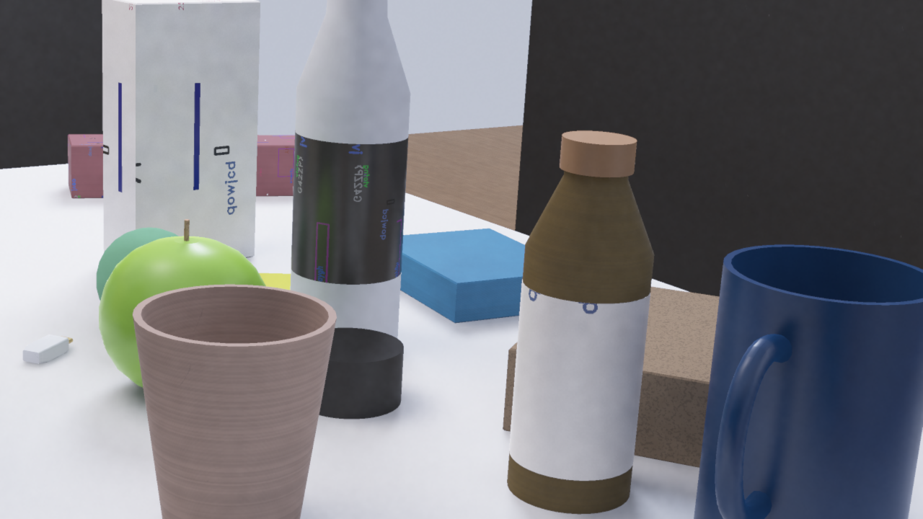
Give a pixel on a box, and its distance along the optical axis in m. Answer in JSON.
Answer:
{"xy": [464, 273], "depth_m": 0.821}

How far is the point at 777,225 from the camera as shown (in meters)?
1.23

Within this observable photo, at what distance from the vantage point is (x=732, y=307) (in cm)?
52.9

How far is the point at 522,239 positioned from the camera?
1007 millimetres

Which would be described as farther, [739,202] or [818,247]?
[739,202]

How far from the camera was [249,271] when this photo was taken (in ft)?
2.17

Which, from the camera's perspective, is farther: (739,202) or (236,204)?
(739,202)

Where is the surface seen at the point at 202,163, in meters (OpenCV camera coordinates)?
(-0.162, -0.060, 0.871)

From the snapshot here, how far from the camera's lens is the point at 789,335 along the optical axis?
1.668 feet

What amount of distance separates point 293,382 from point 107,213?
404mm

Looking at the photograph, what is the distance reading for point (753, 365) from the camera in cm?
49.1

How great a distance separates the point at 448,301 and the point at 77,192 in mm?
371

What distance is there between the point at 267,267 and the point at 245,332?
33.8 cm

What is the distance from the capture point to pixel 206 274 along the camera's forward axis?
2.100 ft

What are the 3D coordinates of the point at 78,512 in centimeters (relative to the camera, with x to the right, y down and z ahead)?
(-15.0, 9.9, 54.6)

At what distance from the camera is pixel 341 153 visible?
2.333 ft

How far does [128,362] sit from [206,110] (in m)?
0.26

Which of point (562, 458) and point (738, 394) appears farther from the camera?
point (562, 458)
